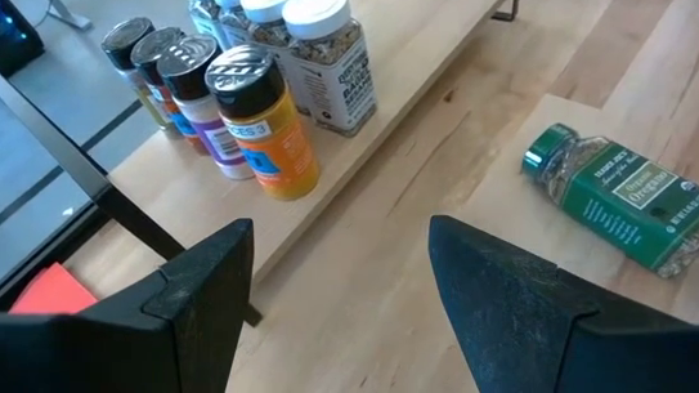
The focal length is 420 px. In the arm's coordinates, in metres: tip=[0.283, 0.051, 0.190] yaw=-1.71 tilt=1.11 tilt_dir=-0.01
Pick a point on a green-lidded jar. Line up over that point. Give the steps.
Green-lidded jar: at (640, 205)
Going straight down, the gripper lands: below the image
Gap right in the image ~ 0.158 m
Gap up in the image ~ 0.086 m
Image right, in the arm's axes = (cos(yaw), sin(yaw)) = (cos(-1.71), sin(-1.71)) = (-0.139, -0.990)
Image up, in the arm's axes = (-sin(yaw), cos(yaw)) = (0.990, -0.139)
Move = gap right * image right + gap up * image up = 0.158 * (-0.139, -0.990) + 0.086 * (0.990, -0.139) = (0.063, -0.168) m
Goal = tip + move = (0.283, 0.051) + (0.063, -0.168) = (0.346, -0.117) m
Distance to move = sqrt(0.063**2 + (-0.168)**2) = 0.179 m
Already lined up (within 0.02 m)? 0.179 >= 0.02, so no
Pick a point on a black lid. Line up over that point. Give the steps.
Black lid: at (246, 83)
Going straight down, the gripper lands: below the image
Gap right in the image ~ -0.051 m
Gap up in the image ~ 0.133 m
Image right, in the arm's axes = (cos(yaw), sin(yaw)) = (cos(-1.71), sin(-1.71)) = (-0.139, -0.990)
Image up, in the arm's axes = (-sin(yaw), cos(yaw)) = (0.990, -0.139)
Move = gap right * image right + gap up * image up = -0.051 * (-0.139, -0.990) + 0.133 * (0.990, -0.139) = (0.139, 0.032) m
Goal = tip + move = (0.283, 0.051) + (0.139, 0.032) = (0.422, 0.083) m
Distance to move = sqrt(0.139**2 + 0.032**2) = 0.143 m
Already lined up (within 0.02 m)? 0.143 >= 0.02, so no
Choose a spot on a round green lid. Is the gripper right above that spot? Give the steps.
Round green lid: at (558, 133)
Going straight down, the gripper lands: below the image
Gap right in the image ~ 0.138 m
Gap up in the image ~ 0.152 m
Image right, in the arm's axes = (cos(yaw), sin(yaw)) = (cos(-1.71), sin(-1.71)) = (-0.139, -0.990)
Image up, in the arm's axes = (-sin(yaw), cos(yaw)) = (0.990, -0.139)
Move = gap right * image right + gap up * image up = 0.138 * (-0.139, -0.990) + 0.152 * (0.990, -0.139) = (0.131, -0.158) m
Goal = tip + move = (0.283, 0.051) + (0.131, -0.158) = (0.414, -0.107) m
Distance to move = sqrt(0.131**2 + (-0.158)**2) = 0.205 m
Lined up (within 0.02 m)? 0.205 >= 0.02, so no
